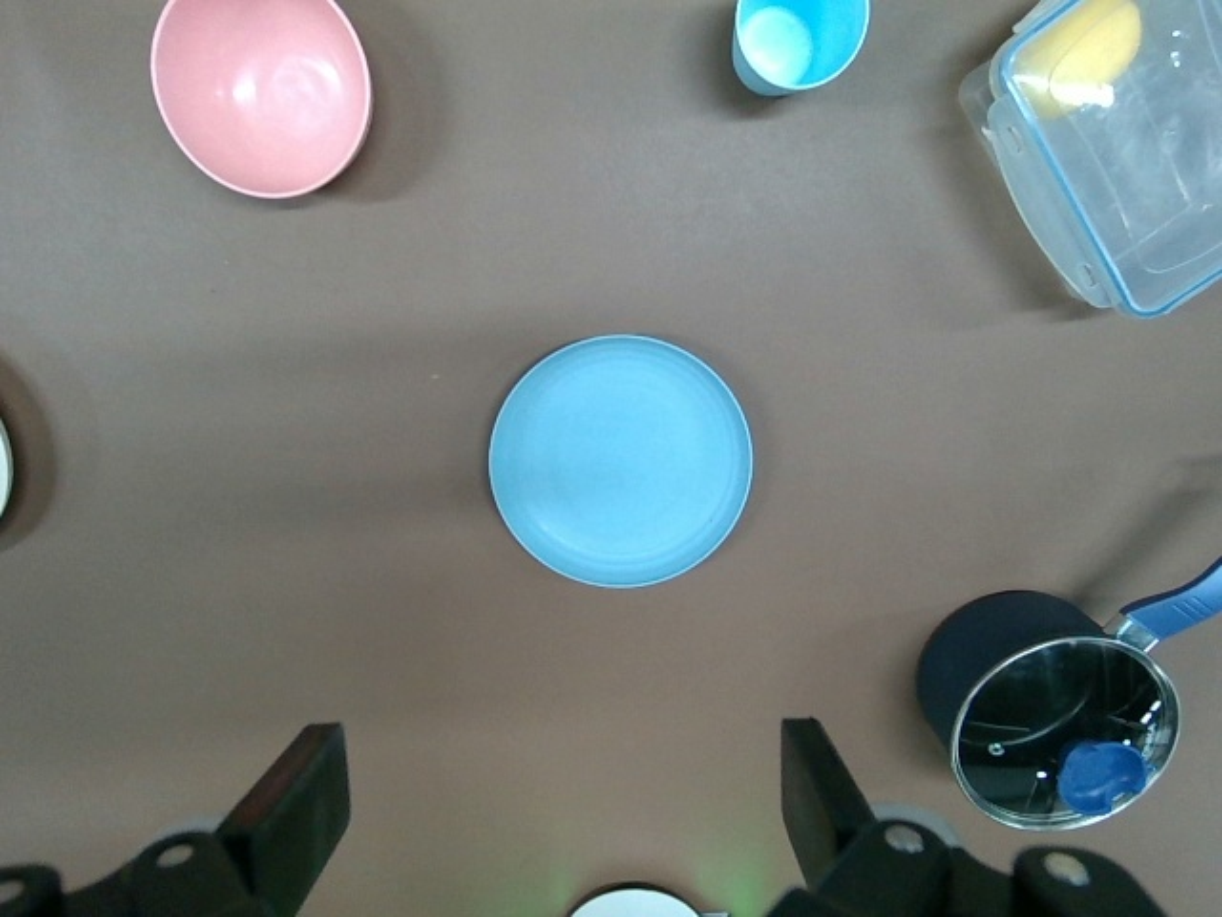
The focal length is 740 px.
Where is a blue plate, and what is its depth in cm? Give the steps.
Location: (621, 463)
Edge pixels: (487, 461), (753, 461)
Size in the image = 753 - 487 = 266 px
Physical size ~ 20.4 cm
Distance = focal length * physical size / size in the image = 740 * 20.4 / 266 = 56.8 cm
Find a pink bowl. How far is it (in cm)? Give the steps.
Location: (264, 92)
Edge pixels: (155, 99), (371, 99)
Size in the image = 371 - 155 = 216 px
Physical size ~ 13.5 cm
Distance = focal length * physical size / size in the image = 740 * 13.5 / 216 = 46.2 cm
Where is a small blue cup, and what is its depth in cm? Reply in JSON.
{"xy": [799, 41], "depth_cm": 49.3}
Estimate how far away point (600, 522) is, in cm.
59.1
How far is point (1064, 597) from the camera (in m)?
0.613
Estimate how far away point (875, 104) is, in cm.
51.1
